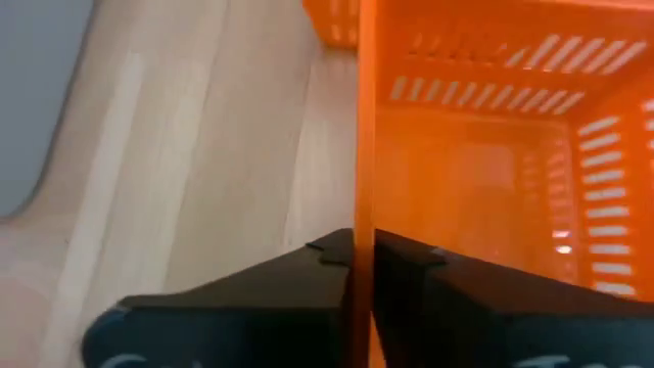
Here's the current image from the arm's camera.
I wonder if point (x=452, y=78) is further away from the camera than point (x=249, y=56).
no

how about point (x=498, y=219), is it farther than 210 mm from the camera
no

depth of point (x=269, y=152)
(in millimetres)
Roughly 156 mm.

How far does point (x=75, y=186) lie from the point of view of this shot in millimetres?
It's about 154 mm away.

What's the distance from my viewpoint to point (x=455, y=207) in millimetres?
Roughly 148 mm.

